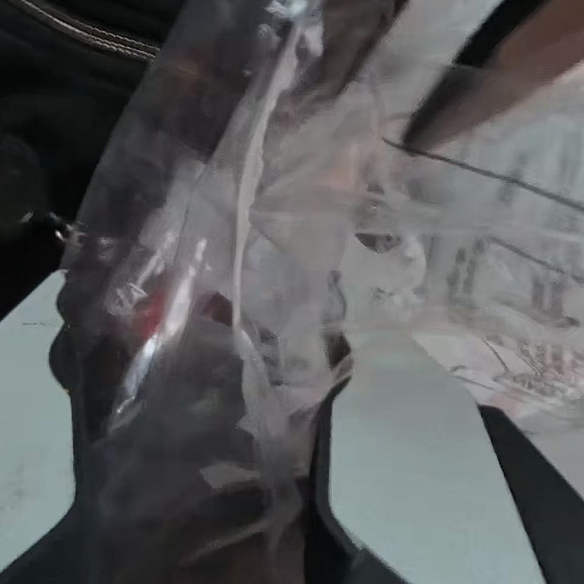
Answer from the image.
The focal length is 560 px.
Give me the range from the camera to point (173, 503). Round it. ~0.11 m
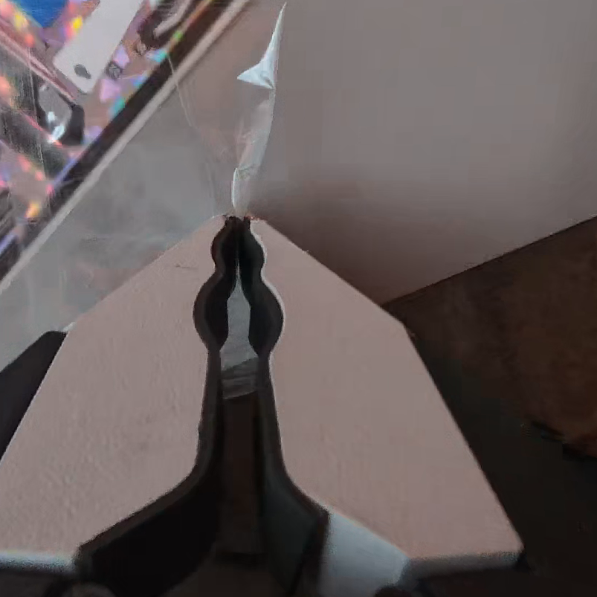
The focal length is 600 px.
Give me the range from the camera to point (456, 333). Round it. ~1.05 m
